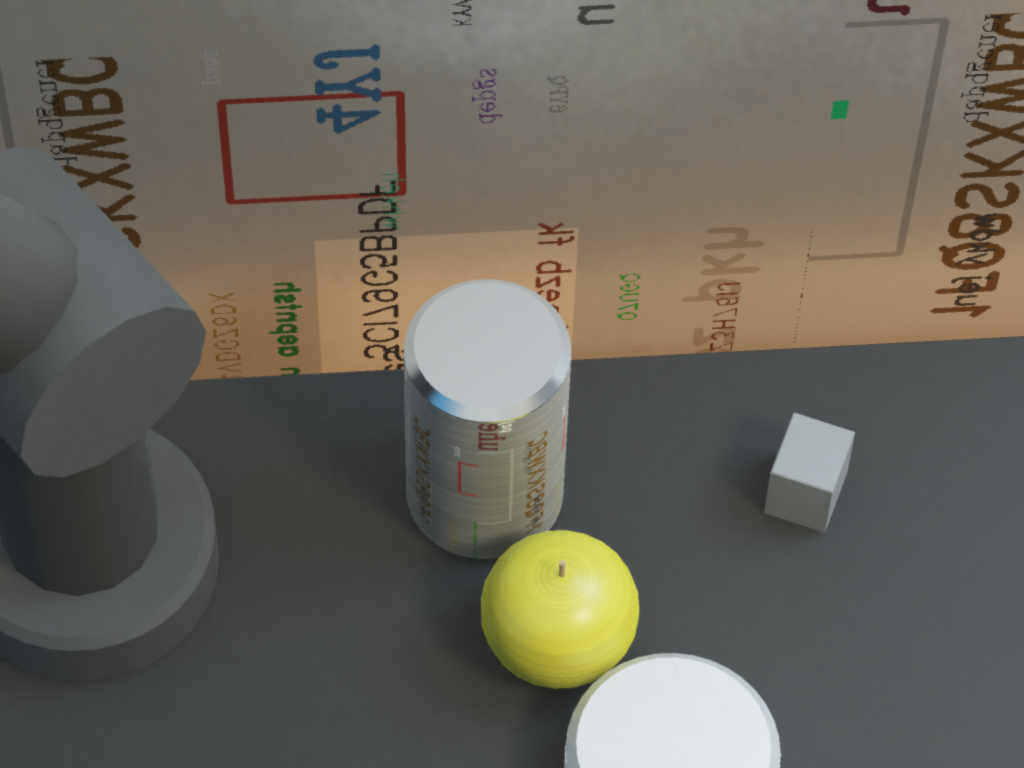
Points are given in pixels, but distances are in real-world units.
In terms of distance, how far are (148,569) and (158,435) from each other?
0.212 feet

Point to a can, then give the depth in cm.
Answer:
(485, 416), 140.1 cm

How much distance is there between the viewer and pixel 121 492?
1.401 m

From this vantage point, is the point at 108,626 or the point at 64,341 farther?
the point at 108,626

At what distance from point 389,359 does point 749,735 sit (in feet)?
0.959

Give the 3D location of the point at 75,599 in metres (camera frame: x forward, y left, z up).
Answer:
(1.452, 0.176, -0.087)

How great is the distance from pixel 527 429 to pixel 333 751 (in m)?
0.158

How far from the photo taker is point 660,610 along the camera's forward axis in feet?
4.899

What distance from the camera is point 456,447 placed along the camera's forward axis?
1.423 metres

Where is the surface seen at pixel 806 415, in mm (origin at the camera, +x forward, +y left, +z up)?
(1543, -126, -14)

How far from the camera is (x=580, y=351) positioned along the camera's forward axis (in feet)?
5.357

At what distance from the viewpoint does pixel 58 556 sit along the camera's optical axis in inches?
56.14

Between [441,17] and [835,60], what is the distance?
0.540 ft

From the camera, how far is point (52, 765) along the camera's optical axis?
145.3cm

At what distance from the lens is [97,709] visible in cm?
146.6

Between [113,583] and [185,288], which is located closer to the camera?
[113,583]

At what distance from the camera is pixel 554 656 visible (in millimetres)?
1433

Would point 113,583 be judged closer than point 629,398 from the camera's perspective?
Yes
